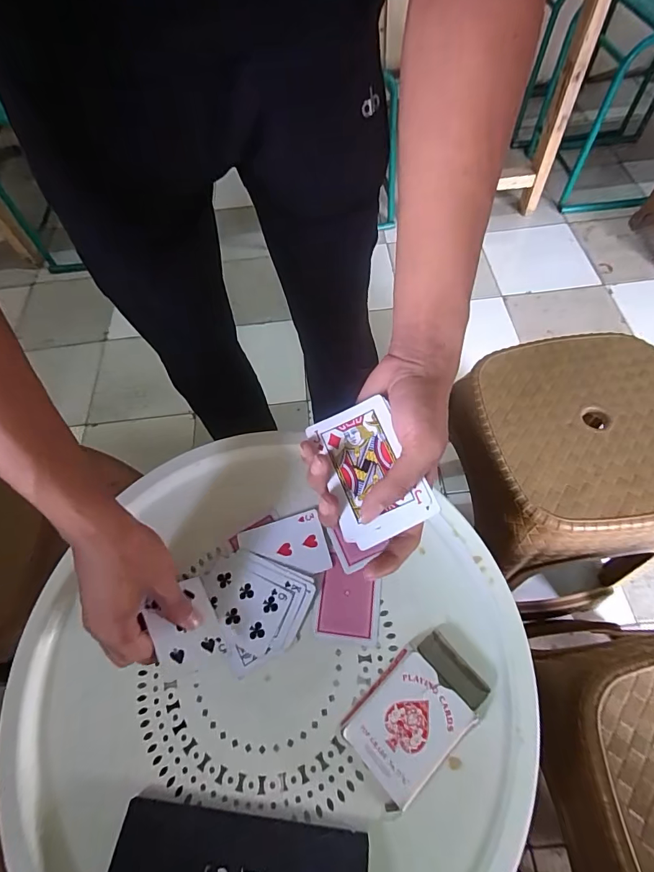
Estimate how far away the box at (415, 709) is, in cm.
35.1
